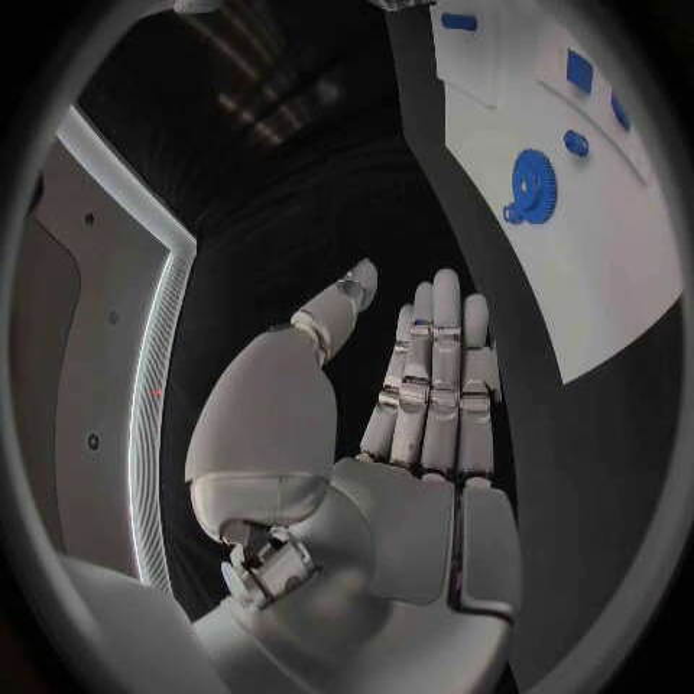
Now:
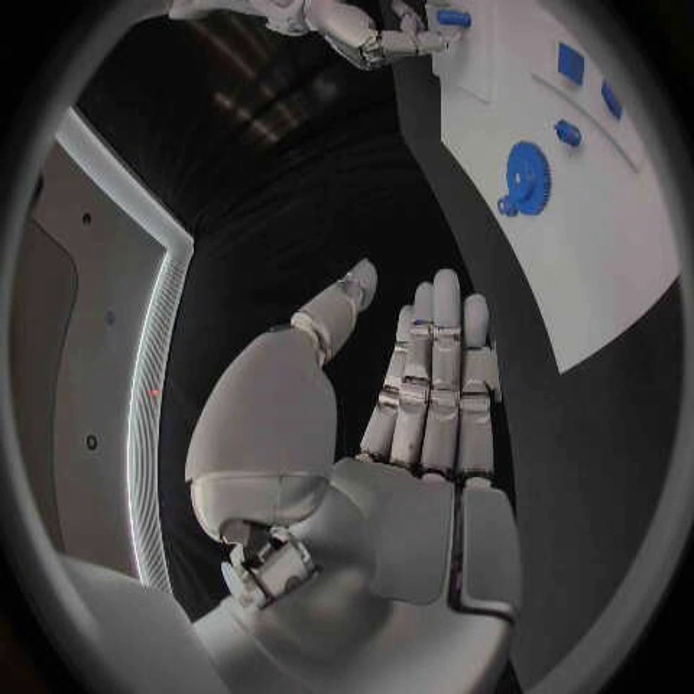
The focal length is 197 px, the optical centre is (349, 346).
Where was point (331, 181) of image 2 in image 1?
[334, 183]
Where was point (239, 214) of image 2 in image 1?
[242, 216]
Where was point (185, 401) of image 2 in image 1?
[187, 401]
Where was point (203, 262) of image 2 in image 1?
[205, 263]
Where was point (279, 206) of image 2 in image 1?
[282, 208]
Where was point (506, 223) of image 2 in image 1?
[510, 229]
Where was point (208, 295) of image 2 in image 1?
[211, 296]
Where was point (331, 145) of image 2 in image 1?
[334, 147]
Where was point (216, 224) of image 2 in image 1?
[218, 226]
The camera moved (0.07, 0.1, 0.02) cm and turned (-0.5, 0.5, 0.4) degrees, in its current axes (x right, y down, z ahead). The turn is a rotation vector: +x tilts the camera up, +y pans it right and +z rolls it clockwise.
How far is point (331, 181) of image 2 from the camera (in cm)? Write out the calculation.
Match in image 1: (334, 183)
Lens distortion: too large to triangulate
Estimated depth ≈ 100.3 cm
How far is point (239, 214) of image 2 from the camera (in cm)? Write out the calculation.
Match in image 1: (242, 216)
Lens distortion: too large to triangulate
Estimated depth ≈ 122.6 cm
